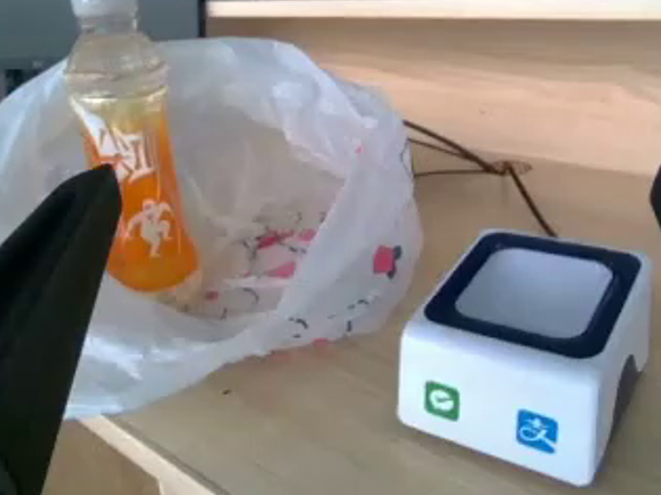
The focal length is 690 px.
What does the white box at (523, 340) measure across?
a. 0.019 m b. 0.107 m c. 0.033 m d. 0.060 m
b.
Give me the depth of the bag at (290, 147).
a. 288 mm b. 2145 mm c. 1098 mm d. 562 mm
d.
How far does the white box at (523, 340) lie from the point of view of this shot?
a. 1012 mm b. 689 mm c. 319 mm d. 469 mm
c.
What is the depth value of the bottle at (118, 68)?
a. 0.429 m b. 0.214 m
a.
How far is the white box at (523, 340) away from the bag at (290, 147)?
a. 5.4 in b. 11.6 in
b.
